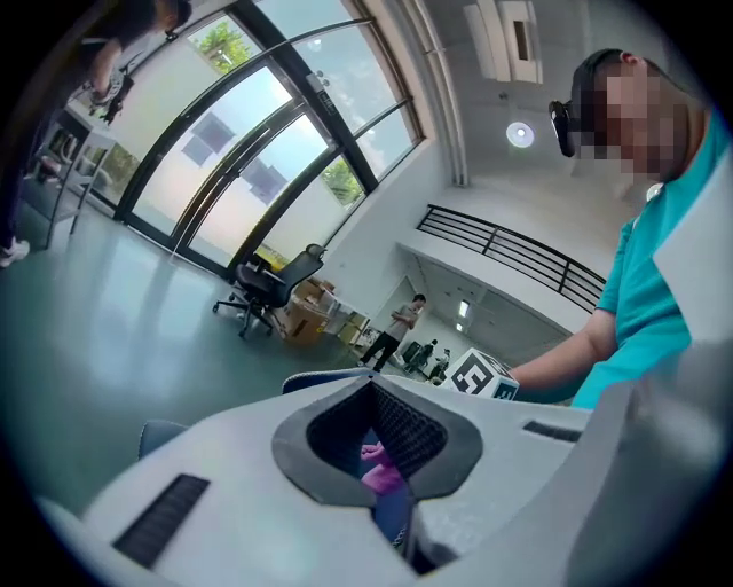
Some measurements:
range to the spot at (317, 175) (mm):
2287
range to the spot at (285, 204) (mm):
2160
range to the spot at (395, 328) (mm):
2942
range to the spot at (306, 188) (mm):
2285
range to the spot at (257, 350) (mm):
1443
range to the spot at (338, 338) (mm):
3502
